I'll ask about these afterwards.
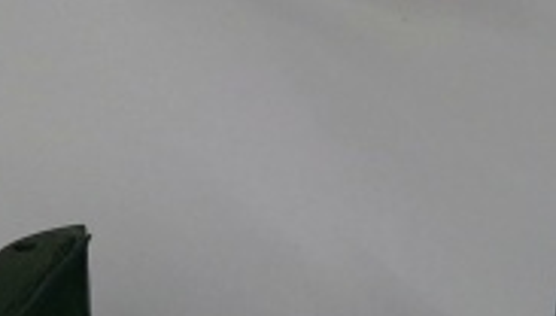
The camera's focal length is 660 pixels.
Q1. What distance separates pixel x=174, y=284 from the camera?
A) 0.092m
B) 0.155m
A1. B)

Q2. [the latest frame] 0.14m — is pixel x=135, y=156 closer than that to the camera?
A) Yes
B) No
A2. B)

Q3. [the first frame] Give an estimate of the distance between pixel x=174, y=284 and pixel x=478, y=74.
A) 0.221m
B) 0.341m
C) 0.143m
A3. C)

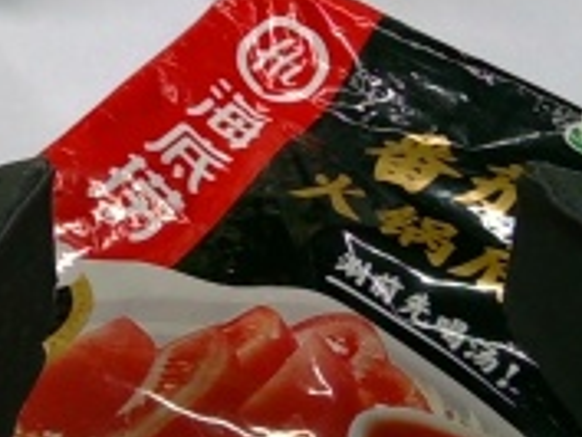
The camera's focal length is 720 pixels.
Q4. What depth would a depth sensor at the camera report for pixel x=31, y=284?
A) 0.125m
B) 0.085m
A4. B)

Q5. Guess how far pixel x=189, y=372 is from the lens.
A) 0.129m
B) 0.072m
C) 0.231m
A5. A)

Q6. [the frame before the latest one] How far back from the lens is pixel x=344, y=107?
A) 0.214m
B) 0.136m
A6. A)

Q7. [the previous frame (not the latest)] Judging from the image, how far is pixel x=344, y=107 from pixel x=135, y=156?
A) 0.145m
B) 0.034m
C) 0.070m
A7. C)

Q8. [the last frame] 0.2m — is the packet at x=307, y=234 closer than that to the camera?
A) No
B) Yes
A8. B)

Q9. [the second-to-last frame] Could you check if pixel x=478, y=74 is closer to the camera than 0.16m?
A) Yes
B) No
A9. B)

